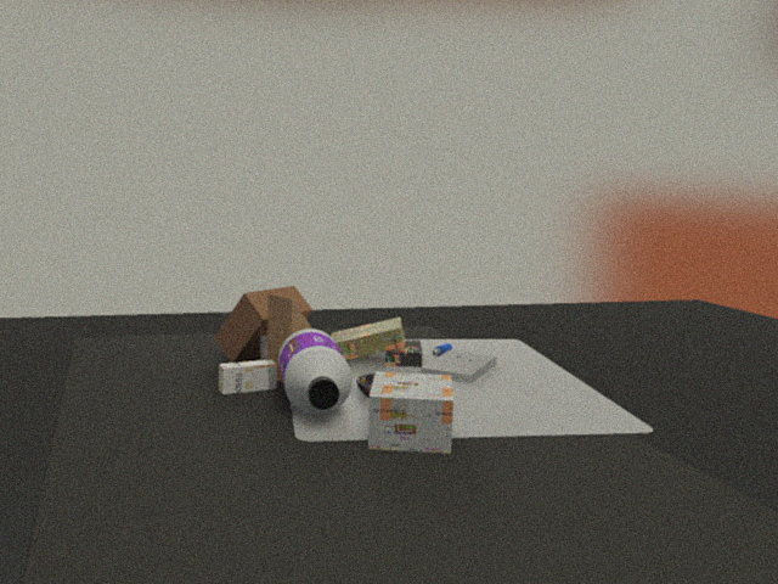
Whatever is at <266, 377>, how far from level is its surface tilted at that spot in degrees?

90

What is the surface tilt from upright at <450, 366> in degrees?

88

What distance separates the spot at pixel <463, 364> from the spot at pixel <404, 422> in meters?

0.29

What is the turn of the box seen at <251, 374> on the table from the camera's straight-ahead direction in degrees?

62

